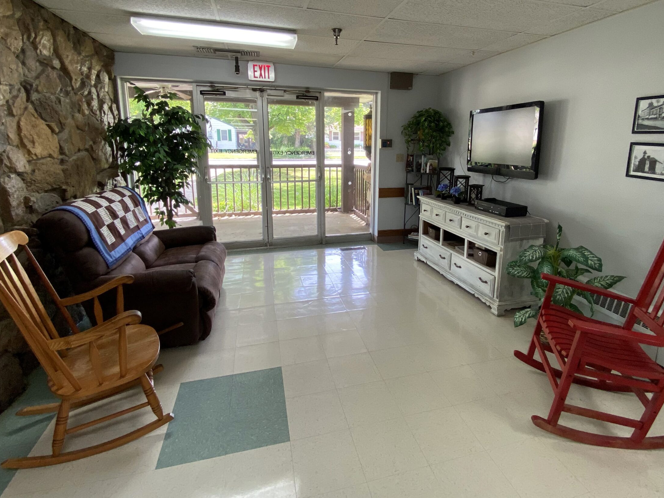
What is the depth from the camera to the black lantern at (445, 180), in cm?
498.0
